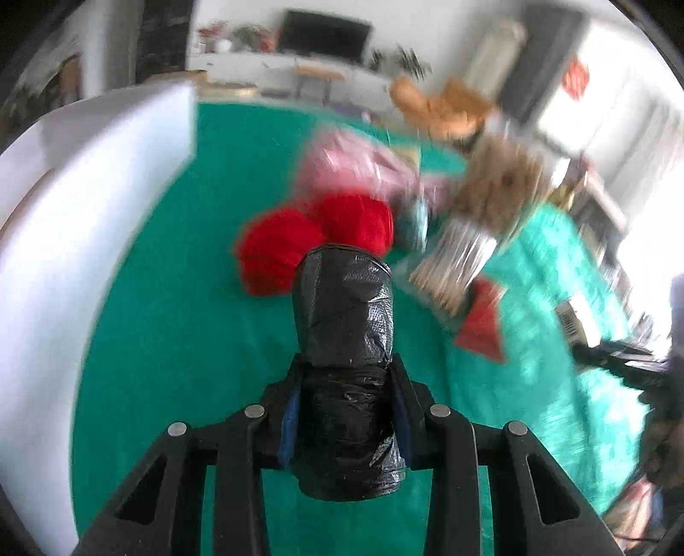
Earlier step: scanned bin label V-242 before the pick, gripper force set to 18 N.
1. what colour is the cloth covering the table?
green
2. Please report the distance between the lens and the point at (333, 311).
0.106 m
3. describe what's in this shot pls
A two-fingered black gripper is around a shiny black plastic-looking bundle over a green-covered table, with red, pink and clear-wrapped items behind it and a blurry room in the background.
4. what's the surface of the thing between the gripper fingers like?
It's shiny and wrinkled, like crinkled plastic.
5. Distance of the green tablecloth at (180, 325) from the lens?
0.148 m
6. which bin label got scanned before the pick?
The scanned bin label was V-242.
